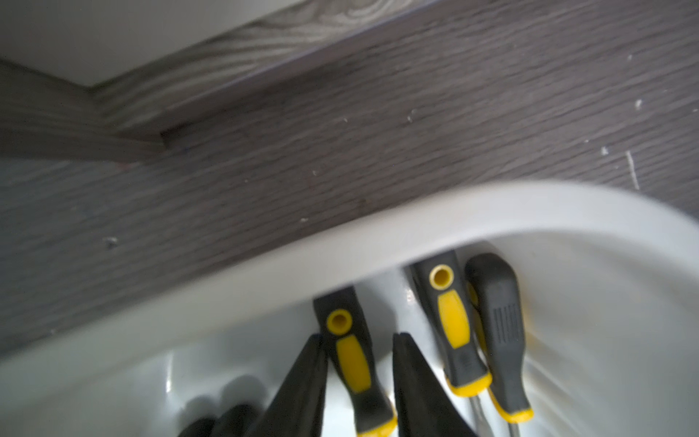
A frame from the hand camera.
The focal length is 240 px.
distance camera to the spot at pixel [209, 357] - 9 cm.
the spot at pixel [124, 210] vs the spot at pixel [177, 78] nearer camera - The spot at pixel [177, 78].
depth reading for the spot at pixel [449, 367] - 9 cm.
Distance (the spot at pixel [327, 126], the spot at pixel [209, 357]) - 9 cm.
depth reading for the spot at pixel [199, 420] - 9 cm.
